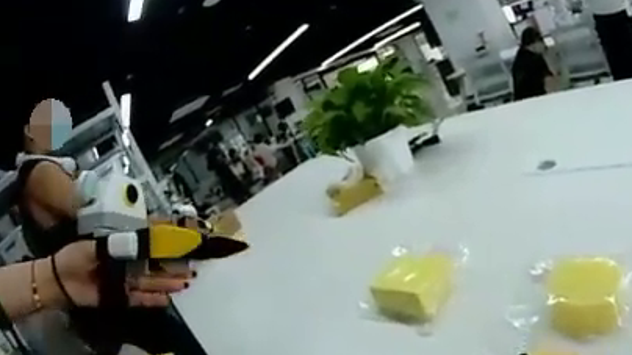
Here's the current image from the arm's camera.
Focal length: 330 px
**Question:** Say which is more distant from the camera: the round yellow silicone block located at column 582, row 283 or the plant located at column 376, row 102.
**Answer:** the plant

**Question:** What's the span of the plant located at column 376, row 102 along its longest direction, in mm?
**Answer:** 347 millimetres

